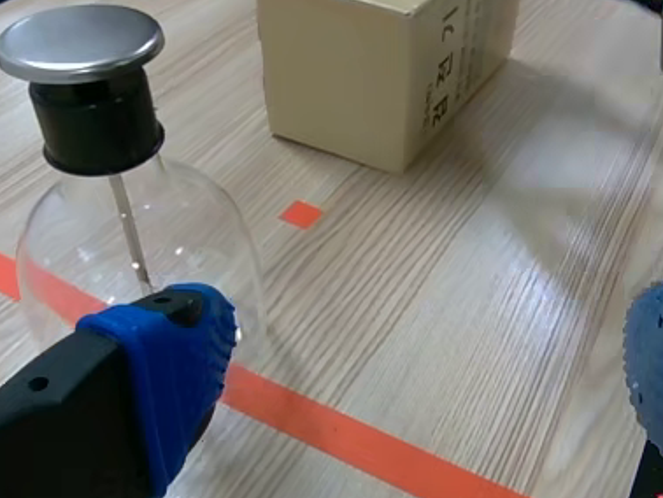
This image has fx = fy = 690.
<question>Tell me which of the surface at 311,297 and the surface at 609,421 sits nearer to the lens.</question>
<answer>The surface at 609,421</answer>
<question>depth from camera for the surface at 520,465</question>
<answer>About 10.6 in</answer>
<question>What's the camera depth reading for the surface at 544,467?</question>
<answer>About 10.6 in</answer>
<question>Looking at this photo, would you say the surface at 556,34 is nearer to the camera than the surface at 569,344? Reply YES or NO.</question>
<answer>NO</answer>
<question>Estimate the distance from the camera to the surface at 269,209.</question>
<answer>About 15.7 in</answer>
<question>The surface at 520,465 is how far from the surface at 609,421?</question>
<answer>About 1.8 in</answer>
